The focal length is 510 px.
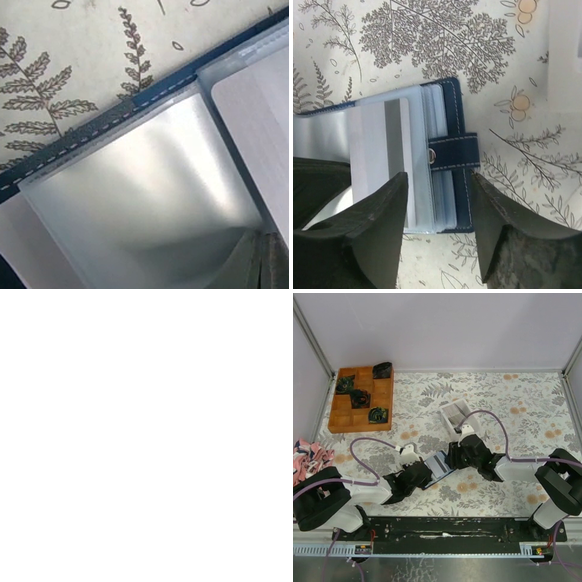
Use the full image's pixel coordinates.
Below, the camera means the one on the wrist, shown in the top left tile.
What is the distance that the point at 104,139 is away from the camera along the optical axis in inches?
5.31

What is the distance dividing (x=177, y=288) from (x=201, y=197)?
0.026 metres

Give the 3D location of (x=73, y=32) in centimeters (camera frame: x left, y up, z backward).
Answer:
(1.7, 2.8, -13.8)

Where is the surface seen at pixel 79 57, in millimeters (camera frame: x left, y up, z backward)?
(15, 22, -138)

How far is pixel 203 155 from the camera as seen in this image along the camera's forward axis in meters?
0.139

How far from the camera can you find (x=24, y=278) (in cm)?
13.0

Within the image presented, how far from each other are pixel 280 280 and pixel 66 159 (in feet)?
0.202

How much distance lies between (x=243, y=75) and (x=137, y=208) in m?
0.045

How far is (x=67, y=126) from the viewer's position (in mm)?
136

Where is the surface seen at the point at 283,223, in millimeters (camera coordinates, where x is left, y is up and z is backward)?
(-39, -22, -138)

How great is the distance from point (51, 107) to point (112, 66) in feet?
0.062

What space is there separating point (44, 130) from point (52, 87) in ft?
0.035

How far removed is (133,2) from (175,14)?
0.011m

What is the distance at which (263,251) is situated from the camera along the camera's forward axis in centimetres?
12.2

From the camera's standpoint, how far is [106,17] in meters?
0.140

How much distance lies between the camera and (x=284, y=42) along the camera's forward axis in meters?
0.140

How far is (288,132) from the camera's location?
0.139 metres

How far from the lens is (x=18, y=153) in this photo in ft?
0.438
